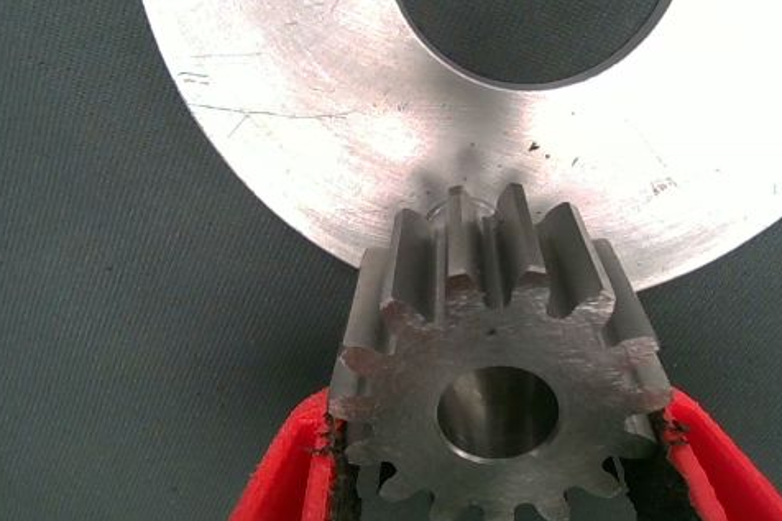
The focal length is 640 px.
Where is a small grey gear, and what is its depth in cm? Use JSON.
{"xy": [480, 391], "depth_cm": 8.4}
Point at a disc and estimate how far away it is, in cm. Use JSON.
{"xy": [776, 55], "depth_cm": 10.6}
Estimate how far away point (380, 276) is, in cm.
9.2
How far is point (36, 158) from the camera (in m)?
0.126
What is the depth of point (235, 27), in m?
0.109
